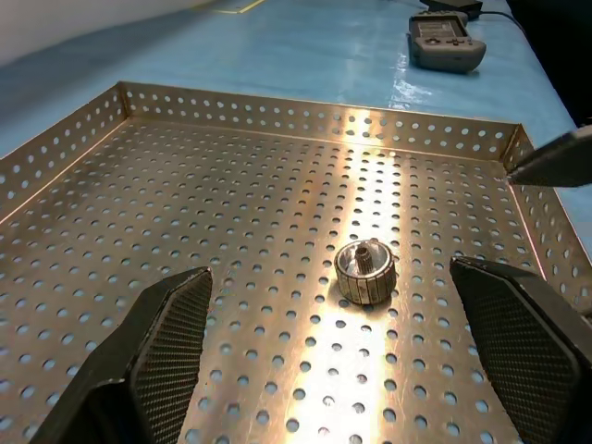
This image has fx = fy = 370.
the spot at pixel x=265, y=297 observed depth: 233 millimeters
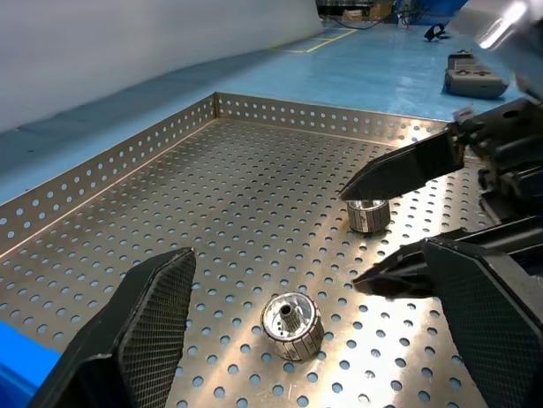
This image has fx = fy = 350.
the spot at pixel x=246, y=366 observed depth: 214 millimeters
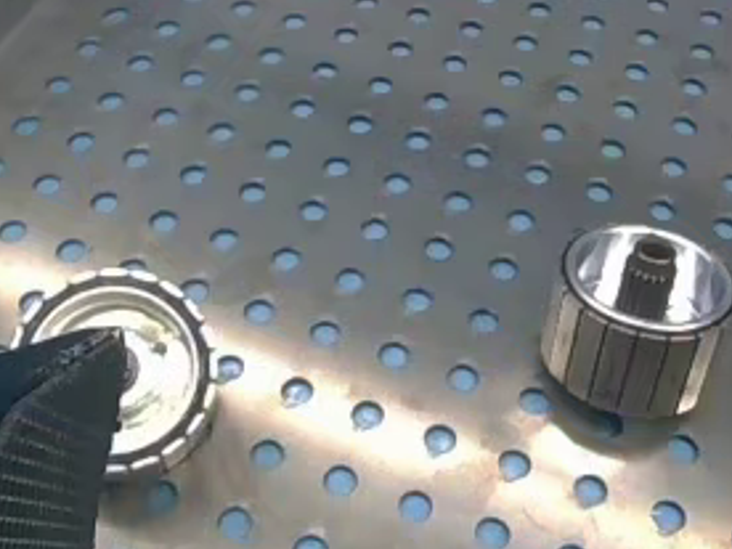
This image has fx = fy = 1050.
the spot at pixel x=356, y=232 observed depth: 259 millimeters
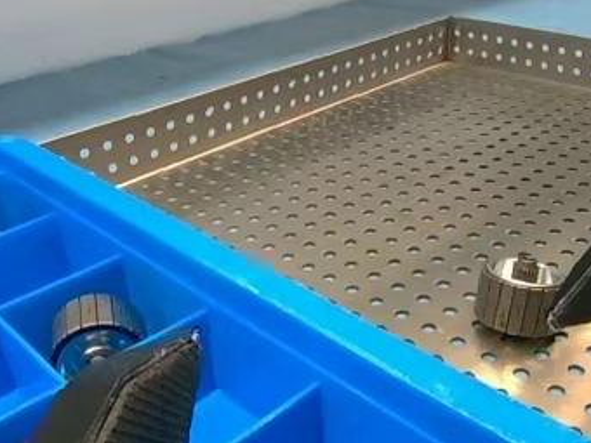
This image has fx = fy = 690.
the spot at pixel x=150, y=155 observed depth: 484 millimeters
